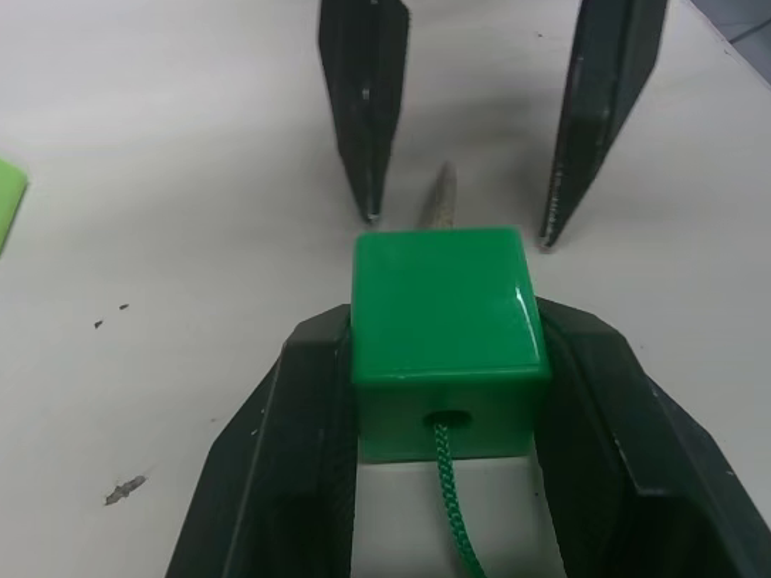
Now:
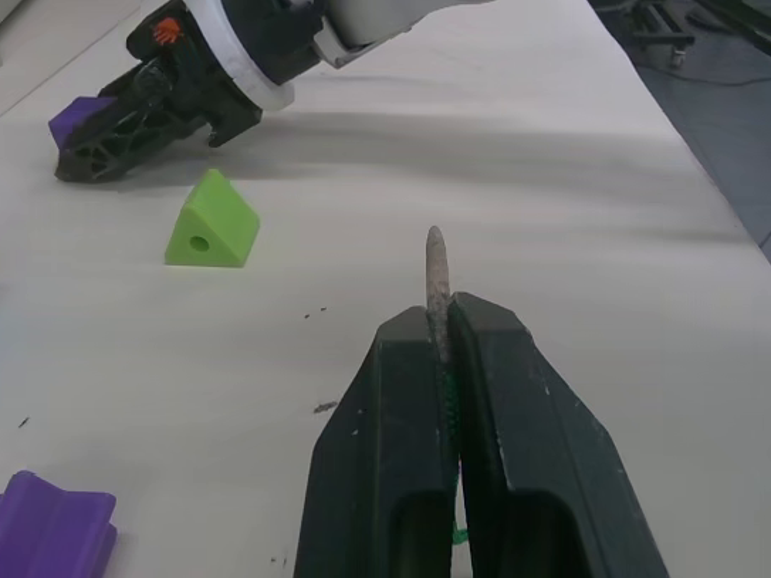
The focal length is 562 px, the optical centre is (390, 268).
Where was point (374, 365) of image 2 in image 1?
on the gripper
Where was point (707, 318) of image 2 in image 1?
[714, 209]
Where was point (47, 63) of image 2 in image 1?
out of view
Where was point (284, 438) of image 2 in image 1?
[54, 570]
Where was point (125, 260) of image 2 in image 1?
out of view
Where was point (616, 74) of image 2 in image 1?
out of view
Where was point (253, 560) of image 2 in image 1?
out of view
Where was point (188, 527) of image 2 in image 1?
out of view
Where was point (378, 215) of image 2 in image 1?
[208, 132]
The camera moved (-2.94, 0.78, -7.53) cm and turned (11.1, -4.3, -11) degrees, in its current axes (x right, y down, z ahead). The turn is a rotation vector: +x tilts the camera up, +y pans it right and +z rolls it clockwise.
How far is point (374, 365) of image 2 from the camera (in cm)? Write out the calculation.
Match in image 1: it moves with the camera, so can't triangulate
Depth by eye ≈ 7.5 cm
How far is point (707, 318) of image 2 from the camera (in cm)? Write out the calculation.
Match in image 1: (714, 209)
Lens distortion: small
With the camera's turn undone = (714, 209) rotated by (-11.1, 4.3, 11) degrees = (771, 388)
Disparity in y = 388 - 318 = 70 px
Pixels from centre = 388 - 268 = 120 px
Depth = (focal length * move down - pixels from centre * move ahead) / disparity = (562 * 0.78 - 120 * (-7.53)) / 70 = (438.36 - (-903.6)) / 70 = 1341.96 / 70 = 19.2 cm
